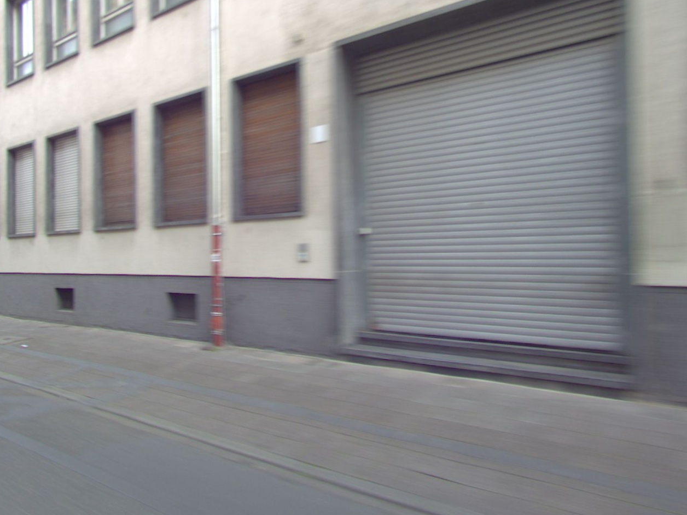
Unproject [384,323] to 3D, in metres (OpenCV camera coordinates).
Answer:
(0.49, 0.80, 6.92)

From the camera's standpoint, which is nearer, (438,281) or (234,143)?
(438,281)

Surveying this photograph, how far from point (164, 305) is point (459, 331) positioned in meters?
4.75

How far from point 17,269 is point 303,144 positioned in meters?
8.10

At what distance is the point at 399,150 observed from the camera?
6.76m

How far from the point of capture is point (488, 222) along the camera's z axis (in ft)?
20.5

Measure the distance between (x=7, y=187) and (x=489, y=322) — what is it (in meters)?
11.0

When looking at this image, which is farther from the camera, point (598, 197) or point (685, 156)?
point (598, 197)

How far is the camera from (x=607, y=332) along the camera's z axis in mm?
5651

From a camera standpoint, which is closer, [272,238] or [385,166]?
[385,166]

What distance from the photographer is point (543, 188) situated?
592 centimetres

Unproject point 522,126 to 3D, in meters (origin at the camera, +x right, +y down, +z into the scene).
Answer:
(1.85, -1.35, 6.02)

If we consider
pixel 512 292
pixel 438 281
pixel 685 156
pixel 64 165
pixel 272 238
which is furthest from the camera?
pixel 64 165

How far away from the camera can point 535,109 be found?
19.7ft

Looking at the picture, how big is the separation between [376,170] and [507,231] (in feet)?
5.69

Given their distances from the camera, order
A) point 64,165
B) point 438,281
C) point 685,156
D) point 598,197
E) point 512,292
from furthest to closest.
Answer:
1. point 64,165
2. point 438,281
3. point 512,292
4. point 598,197
5. point 685,156

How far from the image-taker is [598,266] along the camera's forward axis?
570 centimetres

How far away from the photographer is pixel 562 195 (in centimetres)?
586

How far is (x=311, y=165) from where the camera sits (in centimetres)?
704

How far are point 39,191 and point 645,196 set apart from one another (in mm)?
10728

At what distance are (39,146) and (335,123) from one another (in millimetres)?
7564

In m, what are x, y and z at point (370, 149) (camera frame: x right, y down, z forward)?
(0.32, -1.33, 6.97)

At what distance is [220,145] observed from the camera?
25.8 feet
